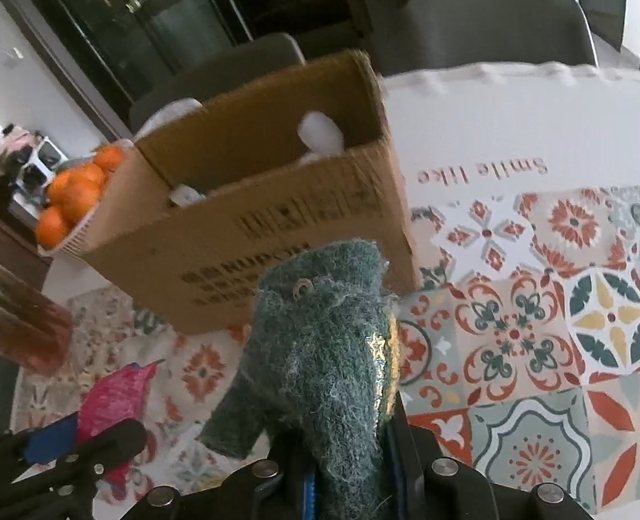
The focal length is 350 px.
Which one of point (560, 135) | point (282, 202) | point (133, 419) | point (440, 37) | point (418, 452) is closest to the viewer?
point (418, 452)

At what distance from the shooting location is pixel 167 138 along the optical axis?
306 mm

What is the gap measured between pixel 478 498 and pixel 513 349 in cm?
20.3

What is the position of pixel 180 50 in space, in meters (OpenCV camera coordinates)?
(-0.626, -0.946, 1.252)

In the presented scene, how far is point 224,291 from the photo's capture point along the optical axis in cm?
26.5

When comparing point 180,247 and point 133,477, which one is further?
point 133,477

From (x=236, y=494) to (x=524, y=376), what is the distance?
0.745ft

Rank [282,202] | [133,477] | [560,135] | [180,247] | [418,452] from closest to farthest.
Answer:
[418,452] < [282,202] < [180,247] < [133,477] < [560,135]

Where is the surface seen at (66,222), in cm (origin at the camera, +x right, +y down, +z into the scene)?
(-40.7, -7.7, 45.0)

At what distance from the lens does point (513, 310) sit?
0.242 m

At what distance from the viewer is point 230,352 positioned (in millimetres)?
310

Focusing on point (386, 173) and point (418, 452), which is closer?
point (418, 452)

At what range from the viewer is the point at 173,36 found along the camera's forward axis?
1.192m

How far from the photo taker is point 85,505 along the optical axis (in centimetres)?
8.2

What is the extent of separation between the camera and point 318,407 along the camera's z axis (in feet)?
0.268

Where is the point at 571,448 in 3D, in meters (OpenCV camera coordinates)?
(0.175, 0.126, 0.169)

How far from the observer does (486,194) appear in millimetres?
313

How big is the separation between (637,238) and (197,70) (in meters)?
0.679

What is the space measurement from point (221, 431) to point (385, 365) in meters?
0.079

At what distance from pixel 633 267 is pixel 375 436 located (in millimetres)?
302

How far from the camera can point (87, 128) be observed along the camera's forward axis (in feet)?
4.539

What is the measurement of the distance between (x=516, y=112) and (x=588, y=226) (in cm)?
19.7

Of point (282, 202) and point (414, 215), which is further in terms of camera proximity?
point (414, 215)
